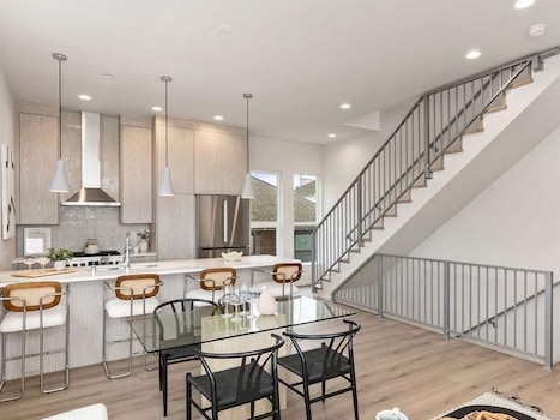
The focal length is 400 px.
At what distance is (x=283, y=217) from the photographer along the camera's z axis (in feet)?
26.6

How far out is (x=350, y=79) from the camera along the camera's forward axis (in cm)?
467

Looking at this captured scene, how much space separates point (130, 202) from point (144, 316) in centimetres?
281

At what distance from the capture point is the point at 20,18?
11.3ft

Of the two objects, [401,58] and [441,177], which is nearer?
[401,58]

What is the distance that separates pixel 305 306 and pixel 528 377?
7.25ft

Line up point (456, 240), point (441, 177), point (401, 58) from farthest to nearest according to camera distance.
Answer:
point (456, 240) → point (441, 177) → point (401, 58)

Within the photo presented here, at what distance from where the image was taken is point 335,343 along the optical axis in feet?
14.2

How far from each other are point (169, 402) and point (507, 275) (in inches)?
175

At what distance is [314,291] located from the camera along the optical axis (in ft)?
22.8

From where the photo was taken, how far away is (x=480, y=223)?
545 centimetres

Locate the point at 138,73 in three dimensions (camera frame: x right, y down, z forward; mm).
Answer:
(-1542, -1489, 4580)

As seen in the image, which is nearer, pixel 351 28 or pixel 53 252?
pixel 351 28

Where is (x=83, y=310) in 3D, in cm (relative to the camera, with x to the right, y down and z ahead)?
(-198, 102, 417)

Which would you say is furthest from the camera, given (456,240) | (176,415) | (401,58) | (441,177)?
(456,240)

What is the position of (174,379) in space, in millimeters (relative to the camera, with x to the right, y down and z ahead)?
(-964, 1563, 3696)

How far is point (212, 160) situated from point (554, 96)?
15.9ft

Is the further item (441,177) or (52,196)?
(52,196)

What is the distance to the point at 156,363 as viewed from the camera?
4.21 meters

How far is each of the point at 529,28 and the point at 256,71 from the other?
2.64m

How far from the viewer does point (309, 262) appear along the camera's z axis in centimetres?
848

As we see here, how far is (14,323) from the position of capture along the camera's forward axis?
3.45m

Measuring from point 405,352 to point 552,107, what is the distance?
3.08 meters
